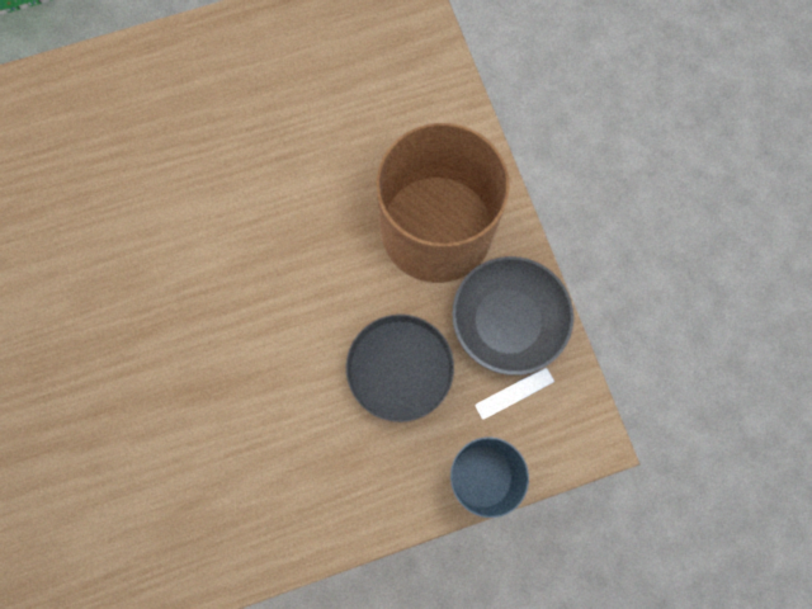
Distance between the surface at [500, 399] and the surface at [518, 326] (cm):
8.6
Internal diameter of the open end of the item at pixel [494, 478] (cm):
7.4
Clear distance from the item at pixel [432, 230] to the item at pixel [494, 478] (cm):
18.5
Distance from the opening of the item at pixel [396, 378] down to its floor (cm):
2.2
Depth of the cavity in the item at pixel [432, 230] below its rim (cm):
12.8
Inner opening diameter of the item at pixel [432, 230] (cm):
12.8
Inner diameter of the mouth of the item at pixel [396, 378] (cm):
11.6
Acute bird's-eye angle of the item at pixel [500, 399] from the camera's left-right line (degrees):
27
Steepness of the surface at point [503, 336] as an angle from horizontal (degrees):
0
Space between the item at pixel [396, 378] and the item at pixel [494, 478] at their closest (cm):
5.2
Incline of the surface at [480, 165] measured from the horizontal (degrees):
90
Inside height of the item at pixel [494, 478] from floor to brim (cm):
7.4
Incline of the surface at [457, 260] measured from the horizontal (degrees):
90
